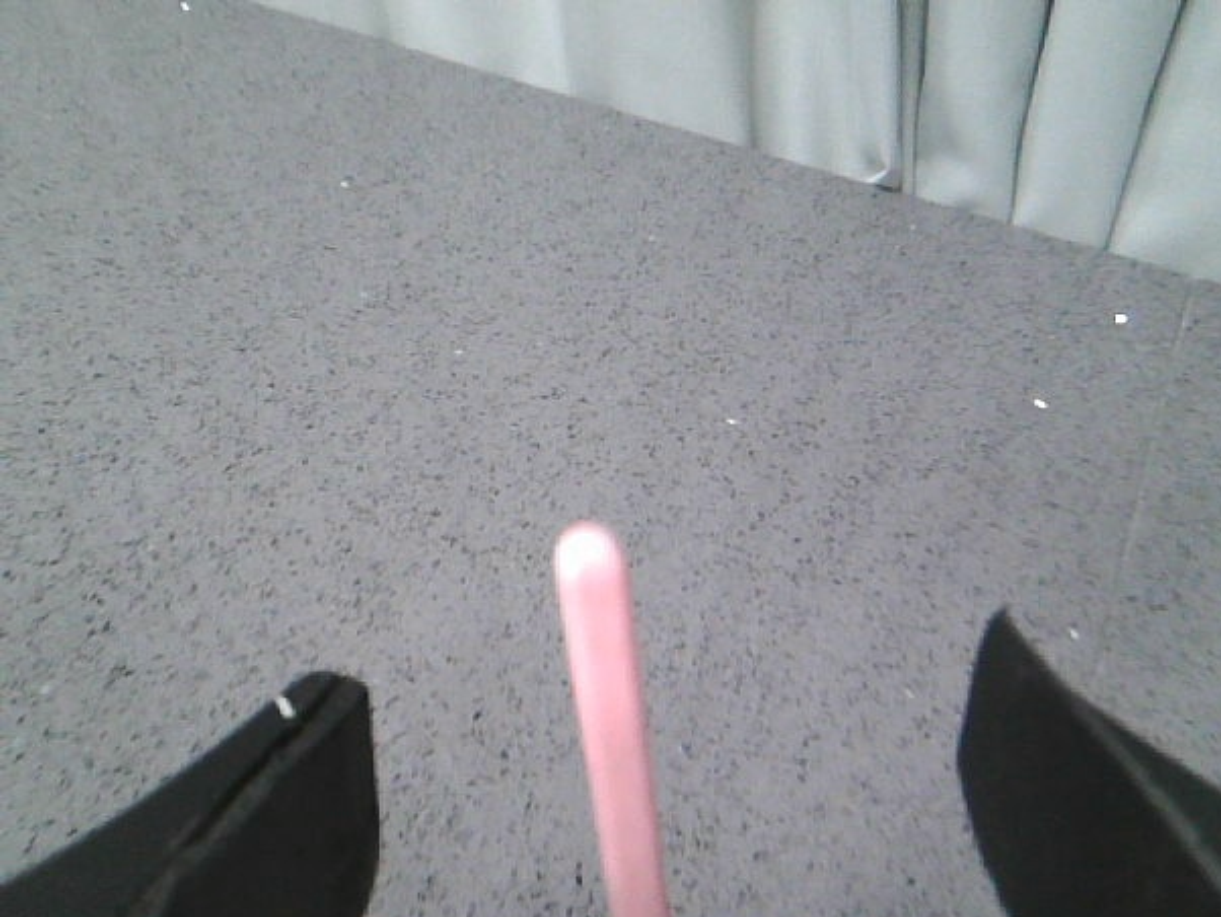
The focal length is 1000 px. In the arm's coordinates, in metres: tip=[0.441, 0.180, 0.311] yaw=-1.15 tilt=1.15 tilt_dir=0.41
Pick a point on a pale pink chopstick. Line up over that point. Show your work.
Pale pink chopstick: at (609, 709)
Spot straight below the gripper: (668, 737)
Error right in the image ≈ -0.007 m
Error up in the image ≈ -0.001 m
Image right, in the arm's axes = (cos(yaw), sin(yaw)) = (cos(-1.15), sin(-1.15)) = (0.408, -0.913)
Image up, in the arm's axes = (-sin(yaw), cos(yaw)) = (0.913, 0.408)
Move = error right * image right + error up * image up = -0.007 * (0.408, -0.913) + (-0.001) * (0.913, 0.408) = (-0.004, 0.006) m
New position = tip + move = (0.441, 0.180) + (-0.004, 0.006) = (0.437, 0.186) m
Length of the move = sqrt((-0.004)^2 + 0.006^2) = 0.007 m
Lined up before the move (within 0.02 m)? 0.007 < 0.02, so yes
